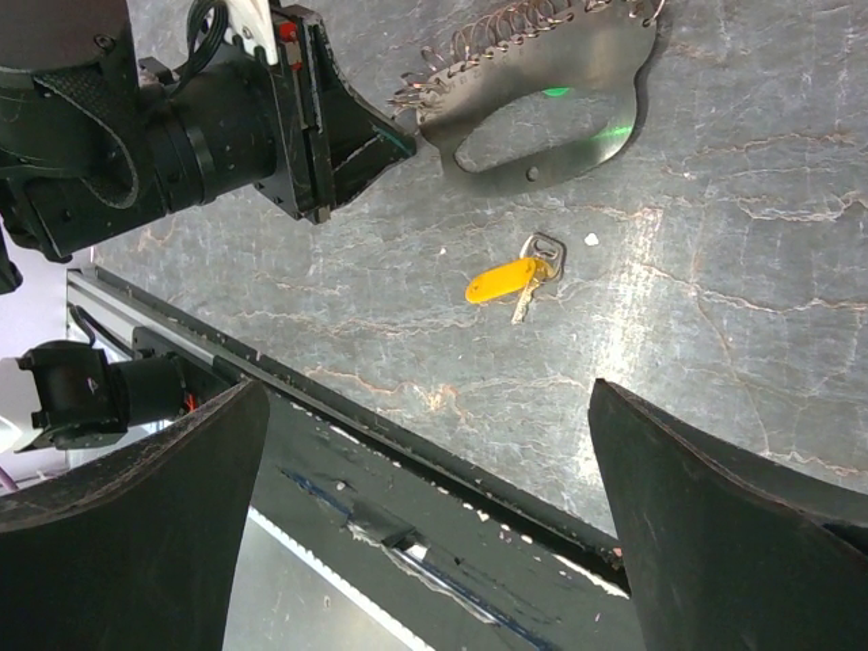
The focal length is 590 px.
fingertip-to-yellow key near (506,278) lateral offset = 43 mm right
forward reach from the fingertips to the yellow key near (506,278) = 146 mm
